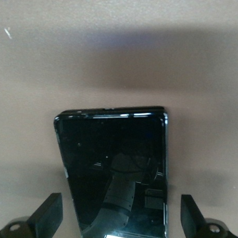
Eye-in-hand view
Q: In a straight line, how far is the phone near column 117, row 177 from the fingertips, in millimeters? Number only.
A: 35
